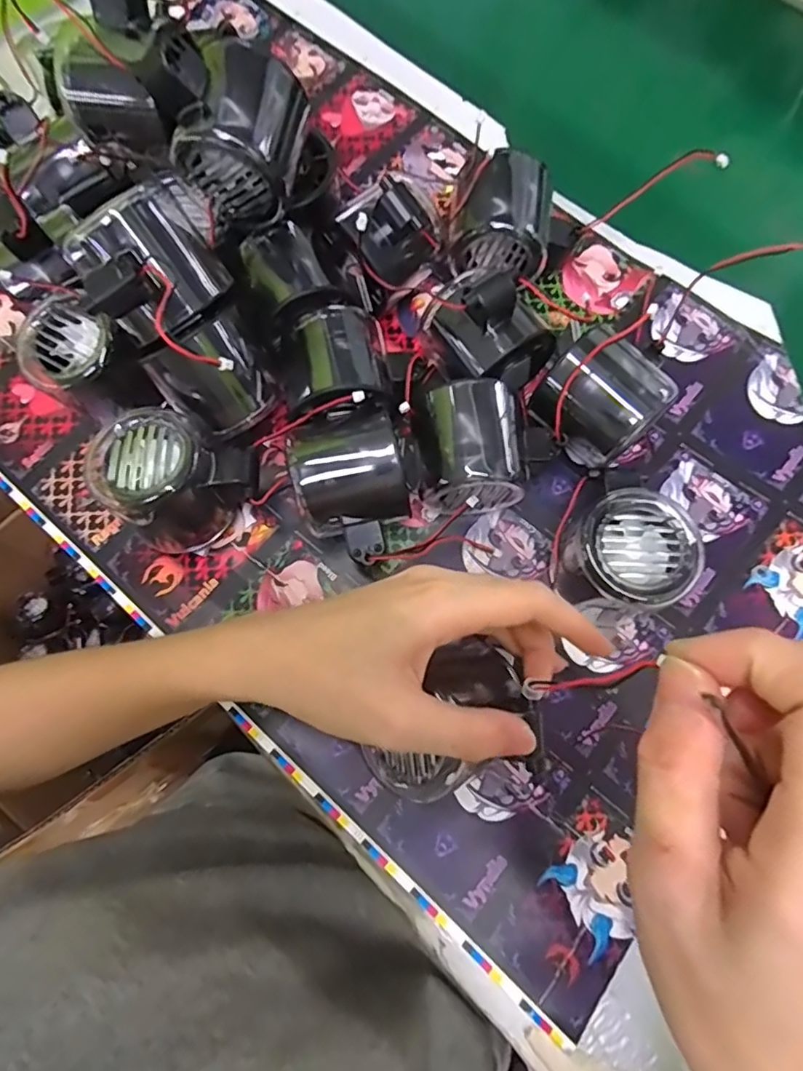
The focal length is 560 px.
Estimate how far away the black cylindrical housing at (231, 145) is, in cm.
27.4
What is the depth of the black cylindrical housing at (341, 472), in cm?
29.1
